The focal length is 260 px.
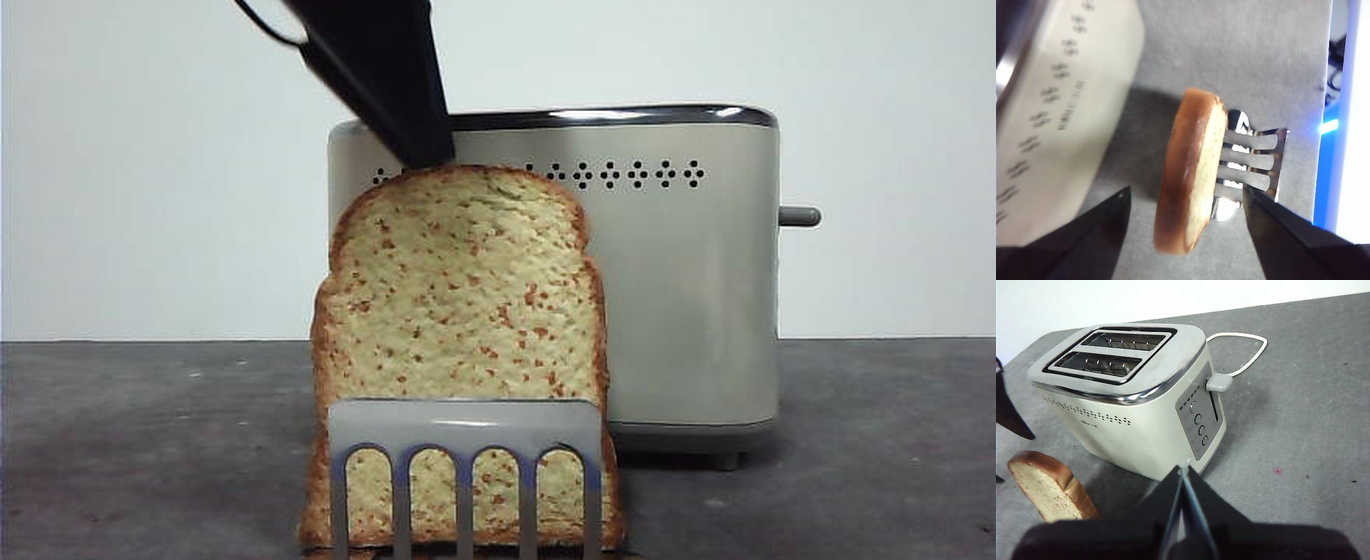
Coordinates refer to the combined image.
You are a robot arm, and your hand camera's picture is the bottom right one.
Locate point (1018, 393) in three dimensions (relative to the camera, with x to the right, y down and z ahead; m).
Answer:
(-0.468, -0.071, 0.729)

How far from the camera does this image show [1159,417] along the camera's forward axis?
278mm

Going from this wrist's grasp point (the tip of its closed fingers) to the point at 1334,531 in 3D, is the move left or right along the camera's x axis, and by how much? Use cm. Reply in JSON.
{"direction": "right", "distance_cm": 3.3}

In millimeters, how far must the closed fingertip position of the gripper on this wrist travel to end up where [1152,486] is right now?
279

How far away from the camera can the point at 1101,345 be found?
0.399 meters

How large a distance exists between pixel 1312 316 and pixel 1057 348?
1.783ft

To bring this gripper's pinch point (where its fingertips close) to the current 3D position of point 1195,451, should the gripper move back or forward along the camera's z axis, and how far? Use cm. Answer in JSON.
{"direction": "forward", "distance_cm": 20.4}

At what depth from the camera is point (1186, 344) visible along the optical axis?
0.306 meters

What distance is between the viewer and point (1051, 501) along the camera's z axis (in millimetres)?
287

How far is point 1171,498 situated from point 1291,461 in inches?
12.25

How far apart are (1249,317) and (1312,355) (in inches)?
9.35

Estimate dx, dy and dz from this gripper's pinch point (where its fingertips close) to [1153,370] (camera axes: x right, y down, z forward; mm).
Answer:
(-36, -78, 148)

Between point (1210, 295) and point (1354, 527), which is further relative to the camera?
point (1210, 295)

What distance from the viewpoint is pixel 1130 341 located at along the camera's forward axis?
14.57 inches

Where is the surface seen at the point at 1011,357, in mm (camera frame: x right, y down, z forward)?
(-653, -230, 977)

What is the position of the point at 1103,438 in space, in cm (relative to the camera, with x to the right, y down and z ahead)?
(-11.3, 2.6, 35.6)

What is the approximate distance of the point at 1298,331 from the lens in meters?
0.583

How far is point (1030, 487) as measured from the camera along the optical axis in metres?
0.285

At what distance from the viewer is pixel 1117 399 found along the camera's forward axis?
0.268m

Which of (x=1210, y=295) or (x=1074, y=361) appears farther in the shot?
(x=1210, y=295)

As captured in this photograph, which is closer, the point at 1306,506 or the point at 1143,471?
the point at 1306,506

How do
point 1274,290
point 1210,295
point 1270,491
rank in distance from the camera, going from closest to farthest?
point 1270,491 → point 1274,290 → point 1210,295

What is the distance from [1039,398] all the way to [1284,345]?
0.603 meters

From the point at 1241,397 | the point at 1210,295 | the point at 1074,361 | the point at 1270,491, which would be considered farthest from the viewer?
the point at 1210,295

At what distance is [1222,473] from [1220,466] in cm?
1.1

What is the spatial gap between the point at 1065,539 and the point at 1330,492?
1.119 ft

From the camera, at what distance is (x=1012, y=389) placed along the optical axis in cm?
75.4
